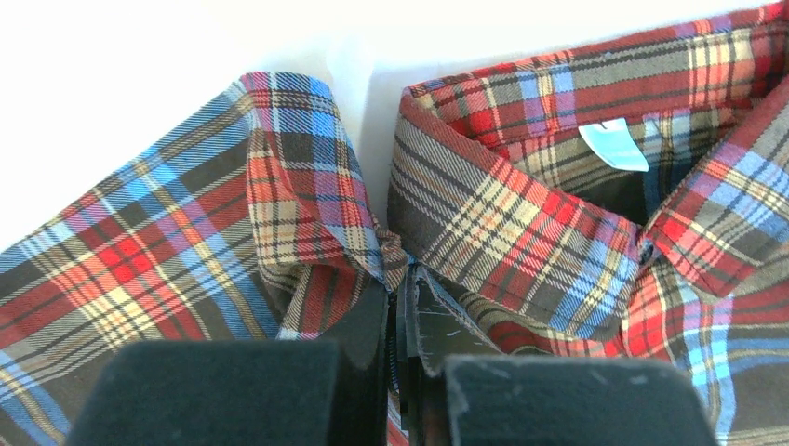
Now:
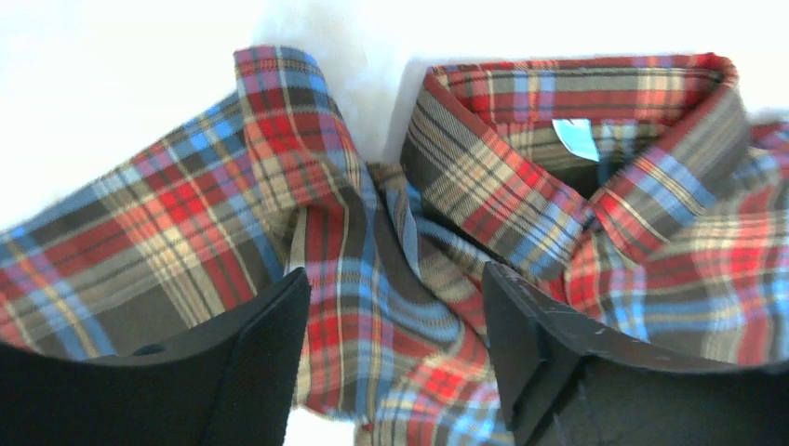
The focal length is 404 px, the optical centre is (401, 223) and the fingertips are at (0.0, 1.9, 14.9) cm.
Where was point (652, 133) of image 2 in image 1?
[715, 121]
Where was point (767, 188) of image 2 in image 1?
out of view
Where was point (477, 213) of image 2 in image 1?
[498, 273]
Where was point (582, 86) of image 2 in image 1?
[610, 77]
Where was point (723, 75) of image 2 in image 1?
out of view
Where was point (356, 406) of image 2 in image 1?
out of view
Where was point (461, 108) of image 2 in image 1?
[455, 135]
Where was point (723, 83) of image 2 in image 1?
out of view
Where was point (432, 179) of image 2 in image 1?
[429, 238]
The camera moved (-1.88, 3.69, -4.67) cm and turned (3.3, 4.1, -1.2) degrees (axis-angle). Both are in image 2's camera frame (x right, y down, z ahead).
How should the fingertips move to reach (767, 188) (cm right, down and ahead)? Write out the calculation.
Same point in image 1: out of view, so can't triangulate
Estimated depth: about 23.2 cm
Right of the camera: about 21.3 cm
Down from the camera: about -2.1 cm
Offset = (right, down, depth) - fingertips = (21.3, -2.1, 23.2) - (0.0, 1.9, 14.9) = (21.3, -4.0, 8.3) cm
Between the fingers? no
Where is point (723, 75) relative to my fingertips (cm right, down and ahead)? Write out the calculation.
Same point in image 1: out of view, so can't triangulate
Estimated depth: about 20.7 cm
Right of the camera: about 16.8 cm
Down from the camera: about -7.7 cm
Offset = (right, down, depth) - fingertips = (16.8, -7.7, 20.7) - (0.0, 1.9, 14.9) = (16.8, -9.6, 5.8) cm
Between the fingers? no
